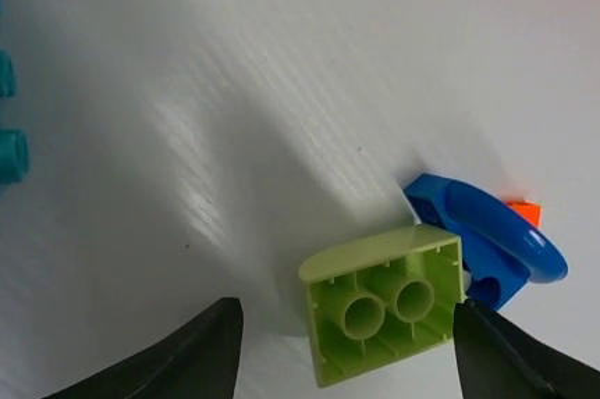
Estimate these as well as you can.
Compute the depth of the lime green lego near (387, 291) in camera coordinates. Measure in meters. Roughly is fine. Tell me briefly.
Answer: The depth of the lime green lego near (387, 291) is 0.15 meters.
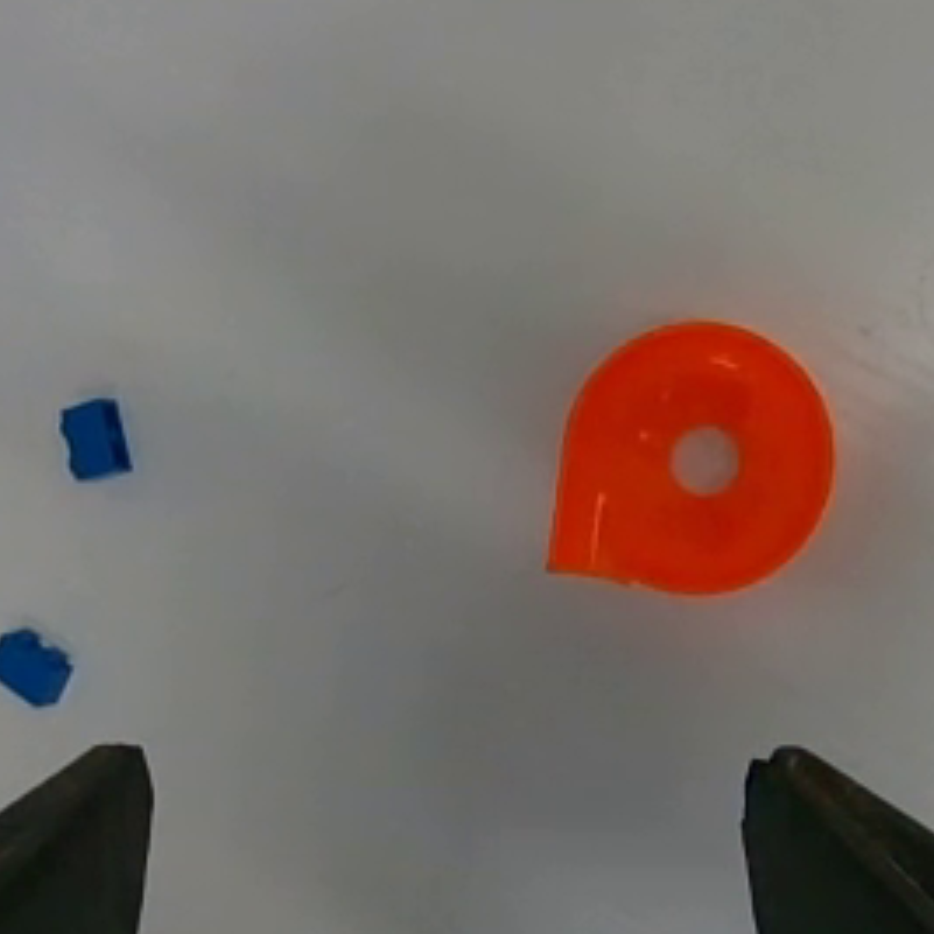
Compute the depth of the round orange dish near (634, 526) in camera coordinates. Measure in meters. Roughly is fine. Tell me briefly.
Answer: The depth of the round orange dish near (634, 526) is 0.25 meters.
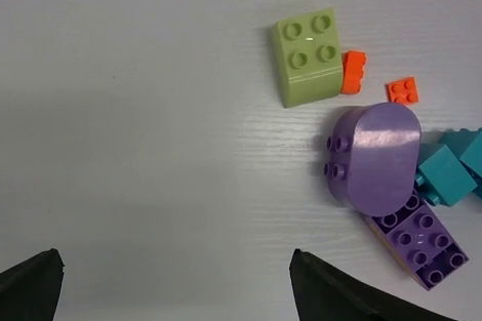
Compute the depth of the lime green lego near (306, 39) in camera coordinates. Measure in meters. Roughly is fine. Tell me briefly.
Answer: The depth of the lime green lego near (306, 39) is 0.22 meters.
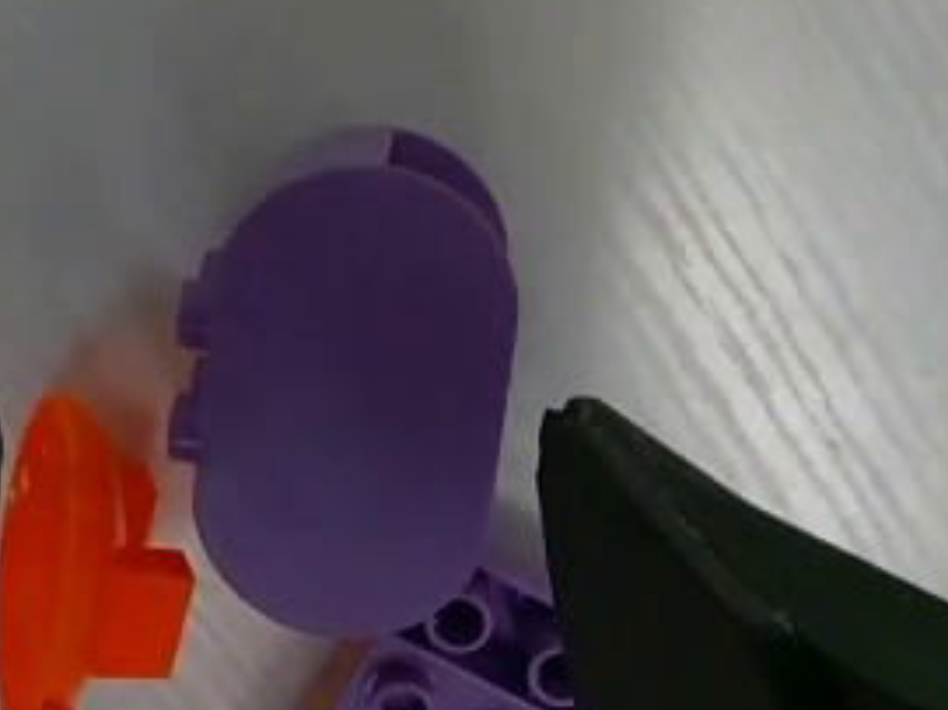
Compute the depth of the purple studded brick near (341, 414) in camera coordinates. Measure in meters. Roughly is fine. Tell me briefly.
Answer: The depth of the purple studded brick near (341, 414) is 0.17 meters.
